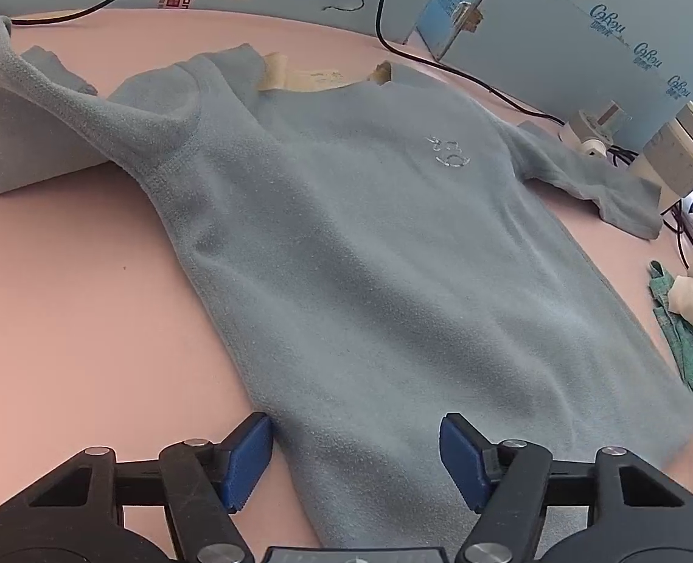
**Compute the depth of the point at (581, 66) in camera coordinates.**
about 43.9 cm

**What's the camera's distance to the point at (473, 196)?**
about 28.7 cm

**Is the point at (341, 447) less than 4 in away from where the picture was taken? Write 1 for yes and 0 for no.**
0

